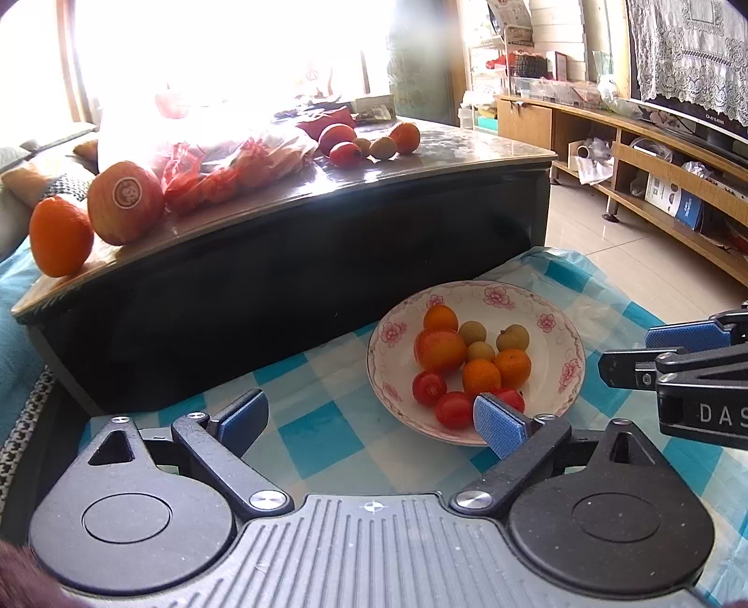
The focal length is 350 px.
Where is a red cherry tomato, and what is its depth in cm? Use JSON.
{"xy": [429, 385], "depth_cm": 24.2}
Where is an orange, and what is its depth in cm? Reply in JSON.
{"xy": [513, 362], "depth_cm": 24.5}
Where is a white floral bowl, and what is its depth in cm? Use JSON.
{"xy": [551, 387], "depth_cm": 23.9}
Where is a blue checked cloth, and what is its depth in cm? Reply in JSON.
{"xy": [328, 437], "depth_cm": 25.4}
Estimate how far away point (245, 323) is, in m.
0.300
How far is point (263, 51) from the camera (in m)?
1.930
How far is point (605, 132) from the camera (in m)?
0.994
